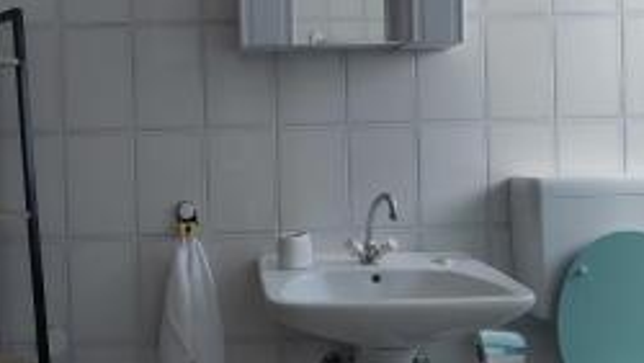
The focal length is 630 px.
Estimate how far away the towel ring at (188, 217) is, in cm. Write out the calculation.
Edges: (186, 200), (188, 237)
Physical size ≈ 8.6 cm
Size in the image = √((188 − 186)² + (237 − 200)²) = 37 px
Distance from the camera = focal length × physical size / size in the image = 630 × 8.6 / 37 = 146.4 cm
